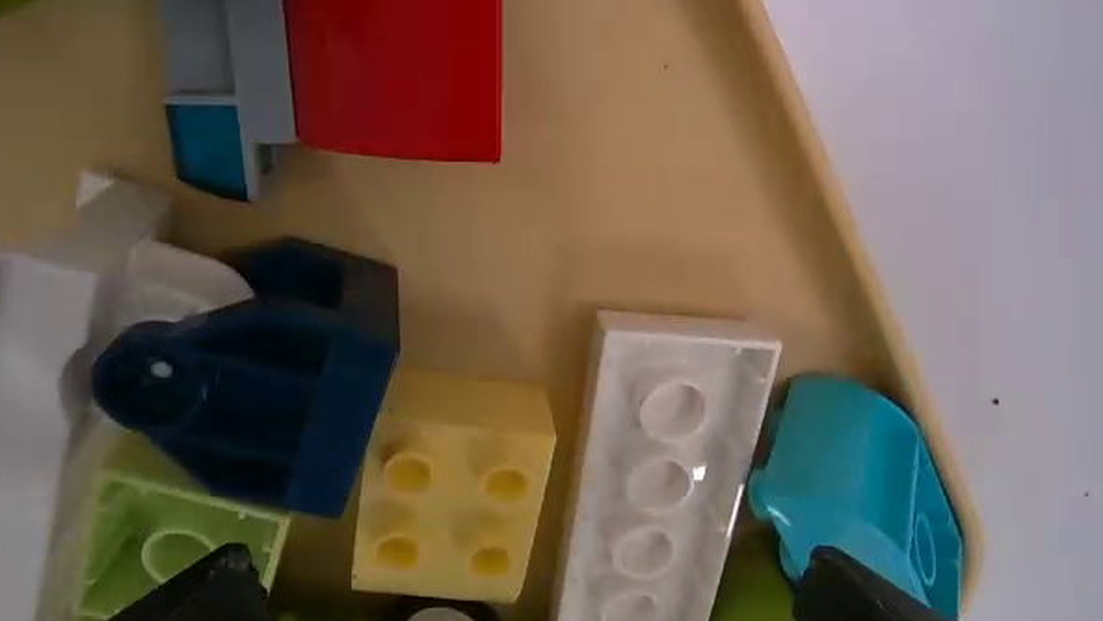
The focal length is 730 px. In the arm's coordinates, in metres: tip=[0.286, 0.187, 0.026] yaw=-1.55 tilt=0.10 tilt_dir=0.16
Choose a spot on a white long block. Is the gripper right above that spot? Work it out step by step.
White long block: pixel (657, 514)
Spot straight below the gripper: (529, 450)
Gap right in the image ≈ 0.025 m
Gap up in the image ≈ -0.021 m
Image right, in the arm's axes = (cos(yaw), sin(yaw)) = (cos(-1.55), sin(-1.55)) = (0.021, -1.000)
Image up, in the arm's axes = (-sin(yaw), cos(yaw)) = (1.000, 0.021)
Move = gap right × image right + gap up × image up = 0.025 × (0.021, -1.000) + (-0.021) × (1.000, 0.021) = (-0.020, -0.025) m
New position = tip + move = (0.286, 0.187) + (-0.020, -0.025) = (0.266, 0.162) m
Distance to move = √((-0.020)² + (-0.025)²) = 0.032 m
Lined up (within 0.02 m)? 0.032 ≥ 0.02, so no
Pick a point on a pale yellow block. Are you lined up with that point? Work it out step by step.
Pale yellow block: pixel (452, 486)
Spot straight below the gripper: (529, 450)
Gap right in the image ≈ -0.014 m
Gap up in the image ≈ -0.007 m
Image right, in the arm's axes = (cos(yaw), sin(yaw)) = (cos(-1.55), sin(-1.55)) = (0.021, -1.000)
Image up, in the arm's axes = (-sin(yaw), cos(yaw)) = (1.000, 0.021)
Move = gap right × image right + gap up × image up = -0.014 × (0.021, -1.000) + (-0.007) × (1.000, 0.021) = (-0.007, 0.014) m
New position = tip + move = (0.286, 0.187) + (-0.007, 0.014) = (0.279, 0.201) m
Distance to move = √((-0.007)² + 0.014²) = 0.016 m
Lined up (within 0.02 m)? 0.016 < 0.02, so yes
